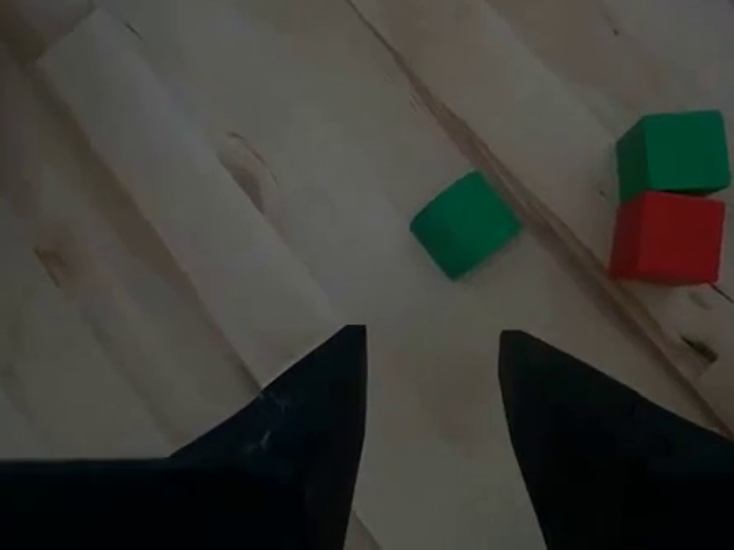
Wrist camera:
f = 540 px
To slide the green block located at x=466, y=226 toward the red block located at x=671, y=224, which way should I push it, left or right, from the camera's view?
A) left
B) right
B
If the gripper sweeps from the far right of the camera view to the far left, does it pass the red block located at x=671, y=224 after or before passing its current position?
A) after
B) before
B
